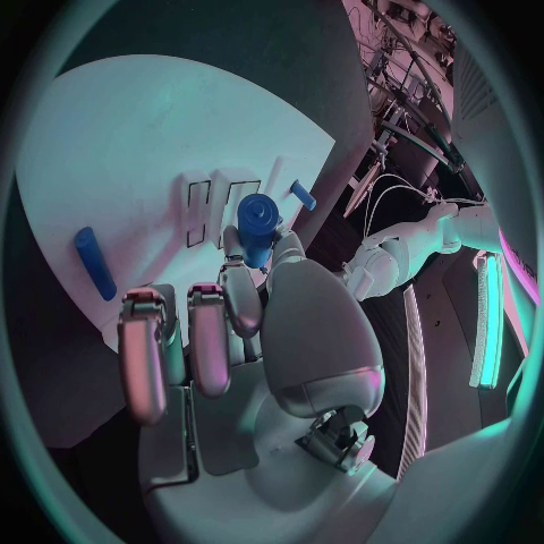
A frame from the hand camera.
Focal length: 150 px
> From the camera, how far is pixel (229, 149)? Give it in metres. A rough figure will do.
0.11 m
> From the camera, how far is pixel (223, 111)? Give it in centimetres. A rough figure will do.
8 cm
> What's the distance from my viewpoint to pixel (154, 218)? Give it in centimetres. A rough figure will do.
9 cm
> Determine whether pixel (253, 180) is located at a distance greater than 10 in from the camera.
No
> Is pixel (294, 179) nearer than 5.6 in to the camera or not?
No
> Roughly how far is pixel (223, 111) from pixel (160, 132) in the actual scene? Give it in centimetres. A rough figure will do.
5 cm
